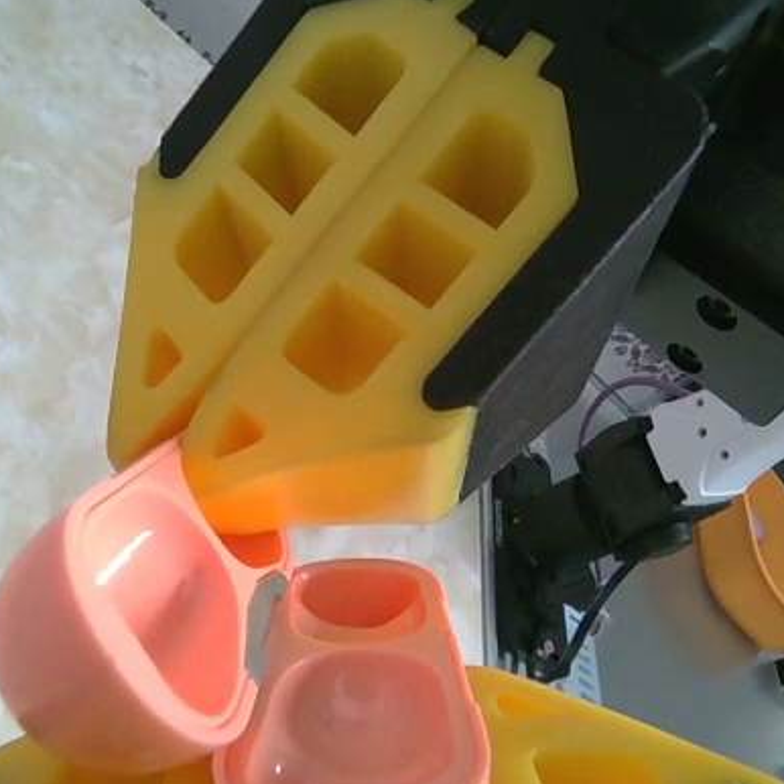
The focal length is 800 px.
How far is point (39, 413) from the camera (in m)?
0.359
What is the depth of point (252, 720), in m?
0.067
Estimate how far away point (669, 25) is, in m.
0.079
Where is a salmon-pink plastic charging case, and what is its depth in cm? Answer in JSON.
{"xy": [145, 579], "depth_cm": 6.8}
